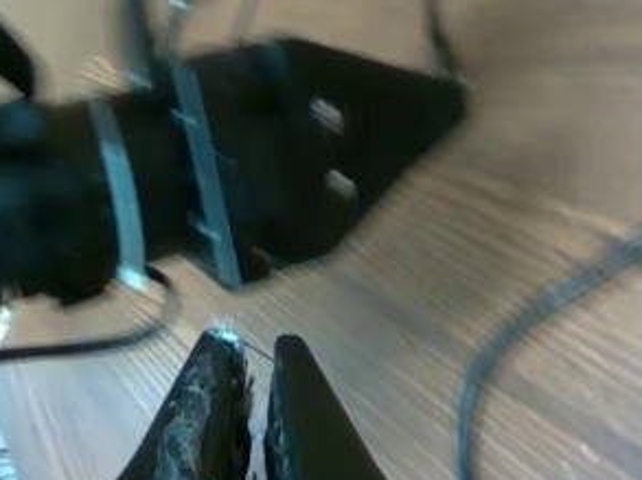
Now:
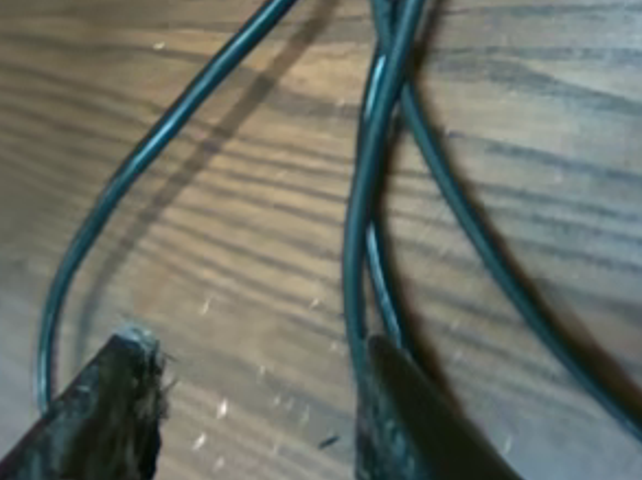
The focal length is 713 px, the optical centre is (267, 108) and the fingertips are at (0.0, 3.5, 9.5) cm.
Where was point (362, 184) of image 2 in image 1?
out of view
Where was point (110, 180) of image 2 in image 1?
[531, 296]
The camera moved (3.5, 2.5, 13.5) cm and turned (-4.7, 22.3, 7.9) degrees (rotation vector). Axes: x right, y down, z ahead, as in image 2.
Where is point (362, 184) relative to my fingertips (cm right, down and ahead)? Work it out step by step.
Same point in image 1: out of view, so can't triangulate
Depth by eye ~ 13.9 cm
Right of the camera = (x - centre x) * depth / focal length = (362 - 267) * 13.9 / 713 = 1.9 cm
Down from the camera = (y - centre y) * depth / focal length = (184 - 108) * 13.9 / 713 = 1.5 cm
Offset = (right, down, depth) - fingertips = (1.9, 1.5, 13.9) - (0.0, 3.5, 9.5) = (1.9, -2.0, 4.4) cm
Between the fingers? no
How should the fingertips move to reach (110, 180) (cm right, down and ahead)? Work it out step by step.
Same point in image 1: (531, 296)
Lens distortion: small
With the camera's turn undone = (531, 296) rotated by (4.7, -22.3, -7.9) degrees = (258, 207)
Shift in x = 258 - 110 = 148 px
Pixels from centre = 258 - 267 = -9 px
Depth = (focal length * move right - pixels from centre * move ahead) / shift = (713 * 3.5 - (-9) * 13.5) / 148 = (2495.5 - (-121.5)) / 148 = 2617 / 148 = 17.7 cm
Right of the camera = (x - centre x) * depth / focal length = (110 - 267) * 17.7 / 713 = -3.9 cm
Down from the camera = (y - centre y) * depth / focal length = (180 - 108) * 17.7 / 713 = 1.8 cm
Offset = (right, down, depth) - fingertips = (-3.9, 1.8, 17.7) - (0.0, 3.5, 9.5) = (-3.9, -1.7, 8.2) cm
Between the fingers? no
